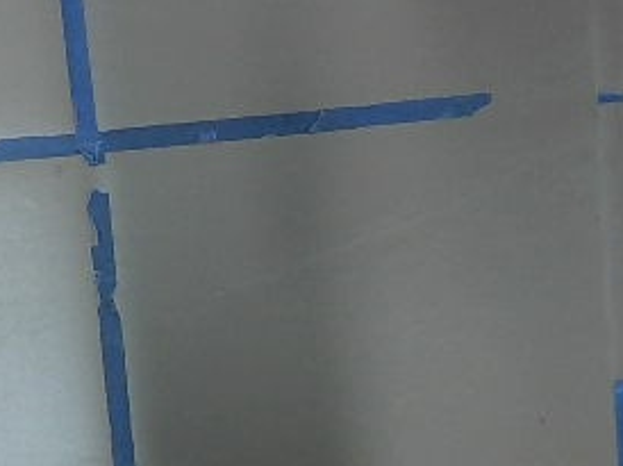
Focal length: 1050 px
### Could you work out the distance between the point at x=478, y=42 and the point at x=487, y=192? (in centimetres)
That's roughly 7cm.

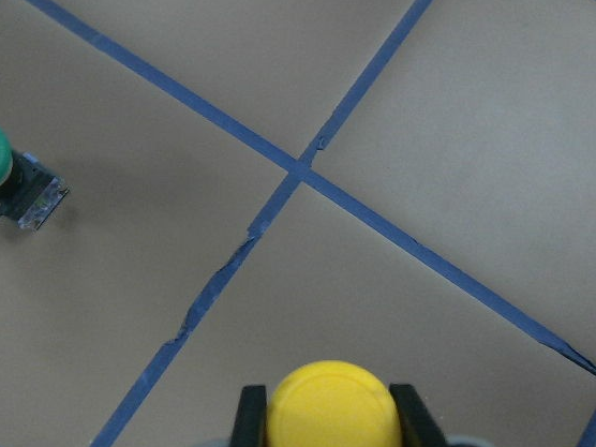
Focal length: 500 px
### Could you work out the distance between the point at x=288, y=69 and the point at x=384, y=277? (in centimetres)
That's roughly 15cm.

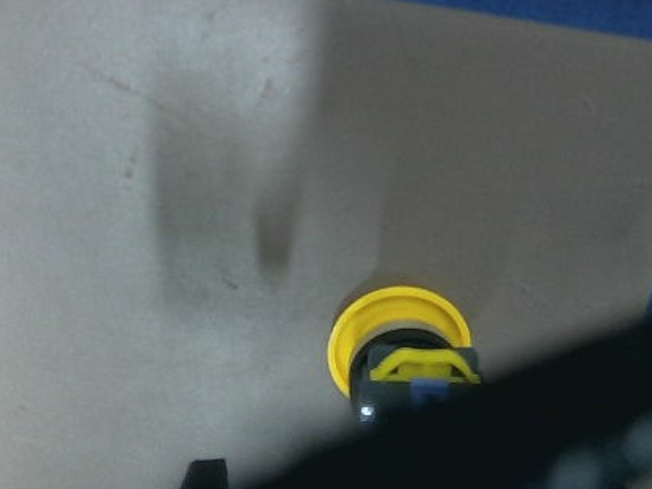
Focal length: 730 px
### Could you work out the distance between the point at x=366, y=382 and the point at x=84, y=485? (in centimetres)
That's roughly 11cm.

